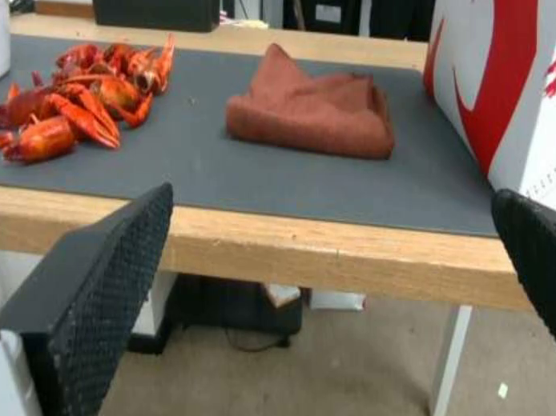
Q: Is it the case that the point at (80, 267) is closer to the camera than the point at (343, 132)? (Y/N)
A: Y.
